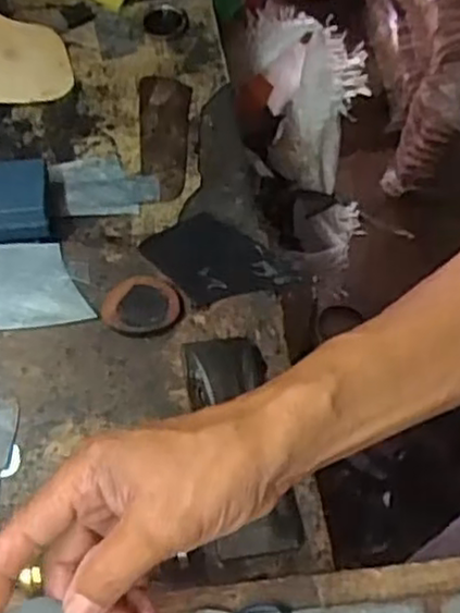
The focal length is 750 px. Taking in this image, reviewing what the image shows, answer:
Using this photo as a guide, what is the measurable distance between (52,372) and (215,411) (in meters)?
0.242

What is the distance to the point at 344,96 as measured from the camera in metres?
0.867

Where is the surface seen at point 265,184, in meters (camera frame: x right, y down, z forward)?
(0.046, -0.157, 0.961)

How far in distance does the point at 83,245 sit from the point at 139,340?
0.100 metres

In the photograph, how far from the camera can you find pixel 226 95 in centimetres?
69.2

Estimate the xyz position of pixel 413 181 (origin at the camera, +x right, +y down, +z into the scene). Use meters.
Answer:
(0.390, -0.266, 1.608)

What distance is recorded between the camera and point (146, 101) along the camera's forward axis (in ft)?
2.240

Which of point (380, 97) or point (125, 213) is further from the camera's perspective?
point (380, 97)

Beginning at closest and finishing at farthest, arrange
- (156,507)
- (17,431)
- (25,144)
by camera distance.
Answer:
(156,507) < (17,431) < (25,144)

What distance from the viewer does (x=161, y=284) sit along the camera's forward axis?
0.578 metres

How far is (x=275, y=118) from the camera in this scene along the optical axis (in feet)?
3.452

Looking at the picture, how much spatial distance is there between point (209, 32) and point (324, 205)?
262mm

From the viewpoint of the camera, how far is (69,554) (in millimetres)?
338

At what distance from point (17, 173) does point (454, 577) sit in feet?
1.401

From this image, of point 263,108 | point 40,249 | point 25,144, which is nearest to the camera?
point 40,249

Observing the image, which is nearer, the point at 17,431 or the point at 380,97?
the point at 17,431

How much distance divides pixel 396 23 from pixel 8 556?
5.753 feet

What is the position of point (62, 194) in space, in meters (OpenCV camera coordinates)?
(-0.142, -0.095, 0.626)

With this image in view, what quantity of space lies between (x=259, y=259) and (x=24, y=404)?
0.212m

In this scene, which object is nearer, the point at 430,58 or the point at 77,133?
the point at 77,133

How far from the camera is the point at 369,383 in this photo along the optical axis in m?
0.350

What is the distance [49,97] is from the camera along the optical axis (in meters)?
0.674

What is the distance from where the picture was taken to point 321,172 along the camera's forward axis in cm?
91.5
